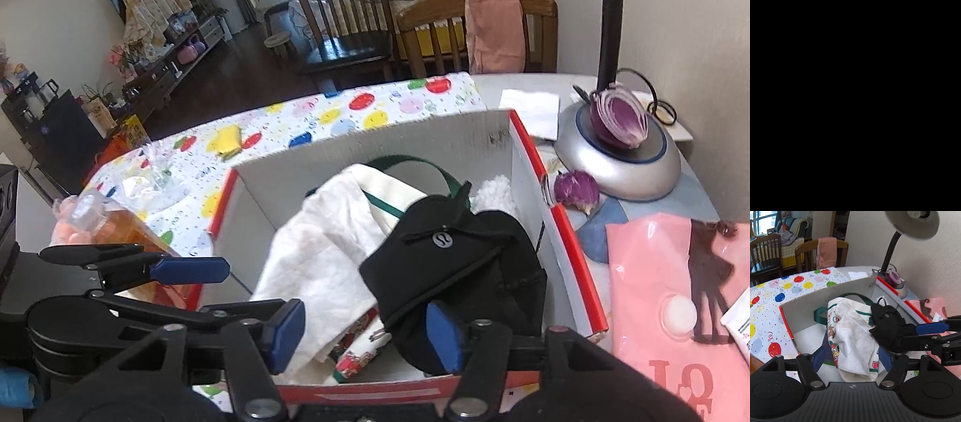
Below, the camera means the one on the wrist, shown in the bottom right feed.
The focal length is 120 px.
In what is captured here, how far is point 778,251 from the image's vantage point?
1.19 metres

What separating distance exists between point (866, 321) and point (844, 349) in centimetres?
10.1

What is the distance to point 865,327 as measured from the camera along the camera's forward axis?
9.24 inches

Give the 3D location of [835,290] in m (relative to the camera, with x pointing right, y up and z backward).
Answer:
(-0.047, 0.062, -0.282)

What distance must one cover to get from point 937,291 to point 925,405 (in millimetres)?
575

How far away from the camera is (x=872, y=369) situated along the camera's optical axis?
208 millimetres

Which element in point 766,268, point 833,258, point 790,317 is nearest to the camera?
point 790,317

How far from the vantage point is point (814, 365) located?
0.10m

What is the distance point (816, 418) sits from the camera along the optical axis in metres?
0.03

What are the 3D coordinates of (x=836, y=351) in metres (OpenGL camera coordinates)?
(-0.030, -0.056, -0.188)

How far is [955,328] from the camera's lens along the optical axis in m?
0.13

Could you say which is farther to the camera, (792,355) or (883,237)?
(883,237)

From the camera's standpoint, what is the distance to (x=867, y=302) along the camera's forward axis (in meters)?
0.30

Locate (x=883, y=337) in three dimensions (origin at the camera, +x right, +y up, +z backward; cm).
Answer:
(5.2, -3.9, -22.0)

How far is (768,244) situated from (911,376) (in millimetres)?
1834

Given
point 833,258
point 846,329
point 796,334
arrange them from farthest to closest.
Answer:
point 833,258, point 796,334, point 846,329

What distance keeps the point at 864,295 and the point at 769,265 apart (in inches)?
52.67

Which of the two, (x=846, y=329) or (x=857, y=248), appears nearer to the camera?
(x=846, y=329)

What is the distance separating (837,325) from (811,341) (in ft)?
0.39

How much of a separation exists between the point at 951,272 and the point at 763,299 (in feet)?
2.45

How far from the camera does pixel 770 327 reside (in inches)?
10.96

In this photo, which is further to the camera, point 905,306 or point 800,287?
point 800,287

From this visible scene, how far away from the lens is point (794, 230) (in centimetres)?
132.5
